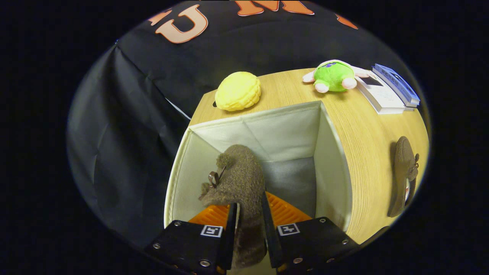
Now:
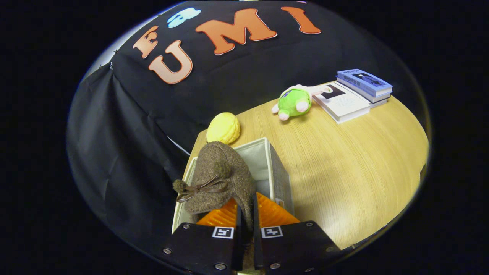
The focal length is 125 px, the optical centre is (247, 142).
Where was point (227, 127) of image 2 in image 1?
[246, 88]
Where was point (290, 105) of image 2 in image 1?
[334, 78]
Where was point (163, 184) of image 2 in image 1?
[157, 153]
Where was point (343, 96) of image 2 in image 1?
[381, 87]
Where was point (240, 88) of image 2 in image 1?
[262, 49]
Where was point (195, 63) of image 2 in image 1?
[211, 22]
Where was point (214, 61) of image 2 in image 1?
[236, 22]
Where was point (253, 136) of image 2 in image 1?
[278, 103]
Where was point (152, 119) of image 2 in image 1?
[151, 81]
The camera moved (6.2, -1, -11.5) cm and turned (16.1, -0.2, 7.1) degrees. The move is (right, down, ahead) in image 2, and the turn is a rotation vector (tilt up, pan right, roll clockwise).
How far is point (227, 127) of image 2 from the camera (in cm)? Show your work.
Match in image 1: (246, 88)
Lens distortion: too large to triangulate
Estimated depth ≈ 48.2 cm
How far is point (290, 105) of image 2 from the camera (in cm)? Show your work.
Match in image 1: (334, 78)
Lens distortion: too large to triangulate
Estimated depth ≈ 38.8 cm
